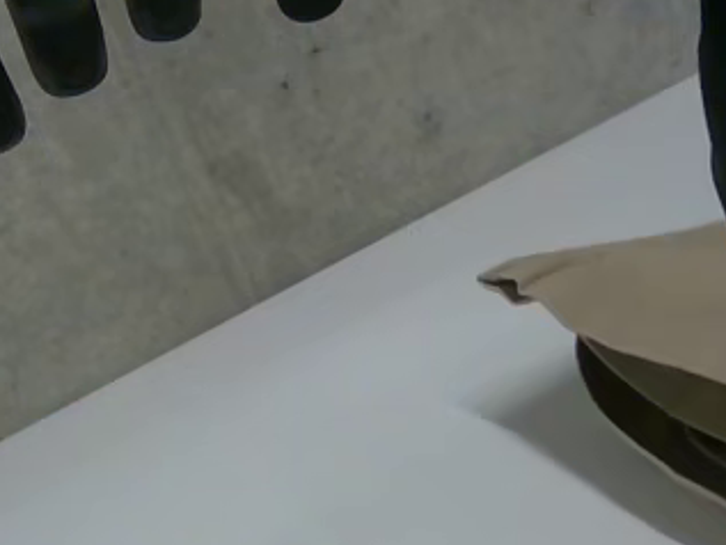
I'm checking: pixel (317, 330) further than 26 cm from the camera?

Yes.

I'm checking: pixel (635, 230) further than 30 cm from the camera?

Yes.

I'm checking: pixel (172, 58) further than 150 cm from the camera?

No.

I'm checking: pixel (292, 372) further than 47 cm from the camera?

Yes.

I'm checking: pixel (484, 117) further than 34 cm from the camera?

Yes.

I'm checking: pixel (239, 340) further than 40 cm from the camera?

Yes.

